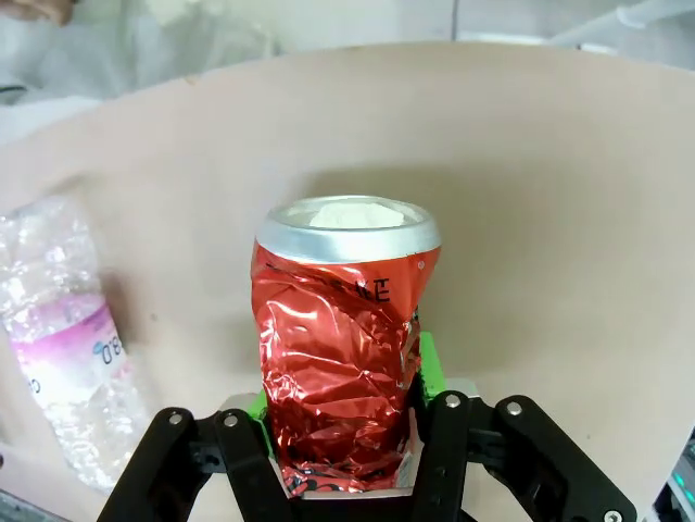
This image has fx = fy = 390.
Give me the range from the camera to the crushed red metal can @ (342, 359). 4.2 inches
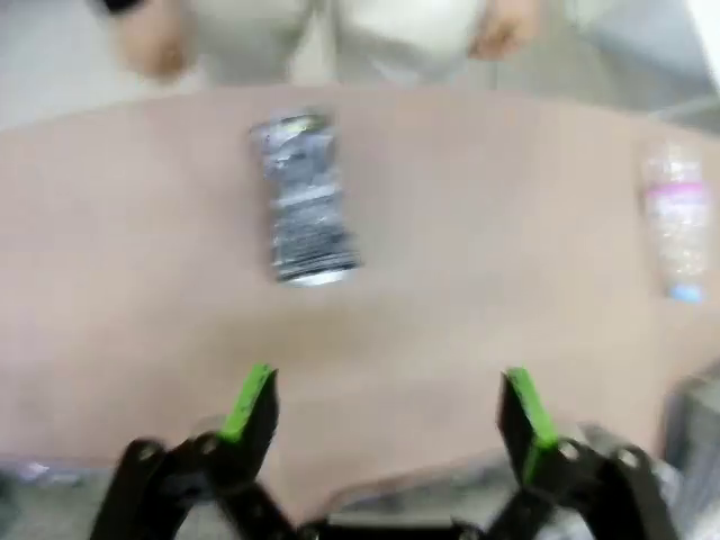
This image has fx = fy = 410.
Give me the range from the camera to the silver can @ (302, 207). 9.5 inches
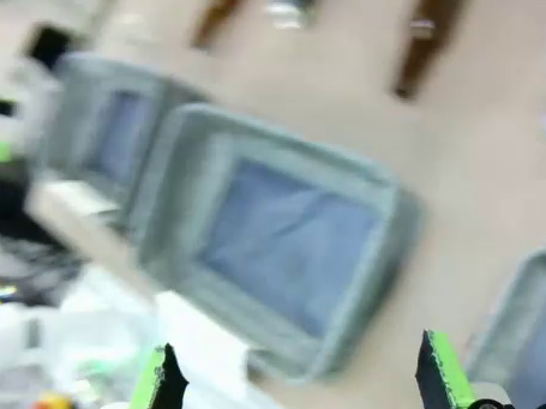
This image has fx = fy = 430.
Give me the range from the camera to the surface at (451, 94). 18.1 inches
